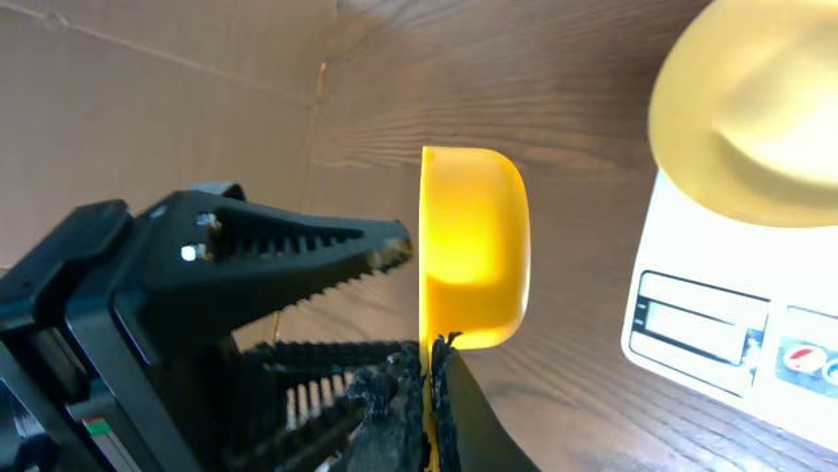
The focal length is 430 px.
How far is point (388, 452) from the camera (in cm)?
6.1
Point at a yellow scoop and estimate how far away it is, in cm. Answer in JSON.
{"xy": [473, 194], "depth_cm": 10.9}
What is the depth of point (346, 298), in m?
0.65
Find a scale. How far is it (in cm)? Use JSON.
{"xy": [731, 327], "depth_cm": 22.8}
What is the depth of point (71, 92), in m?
0.66
